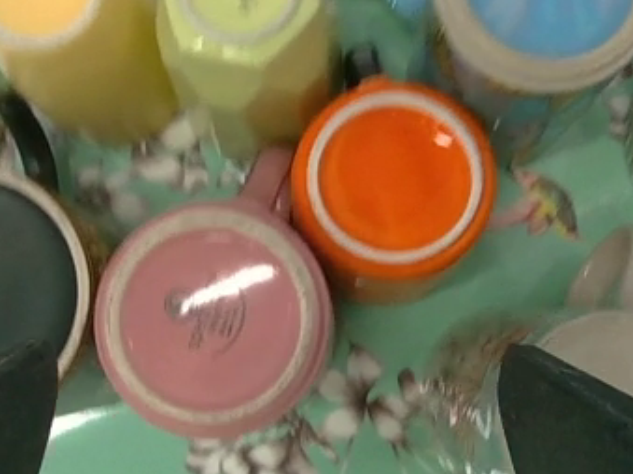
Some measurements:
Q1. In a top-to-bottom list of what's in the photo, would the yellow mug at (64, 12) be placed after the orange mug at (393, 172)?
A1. no

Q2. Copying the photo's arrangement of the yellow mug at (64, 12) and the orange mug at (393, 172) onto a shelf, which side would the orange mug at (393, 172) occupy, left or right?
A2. right

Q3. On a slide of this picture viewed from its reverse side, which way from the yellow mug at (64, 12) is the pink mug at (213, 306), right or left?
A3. left

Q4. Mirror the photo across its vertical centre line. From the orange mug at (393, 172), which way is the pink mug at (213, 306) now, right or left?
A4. right

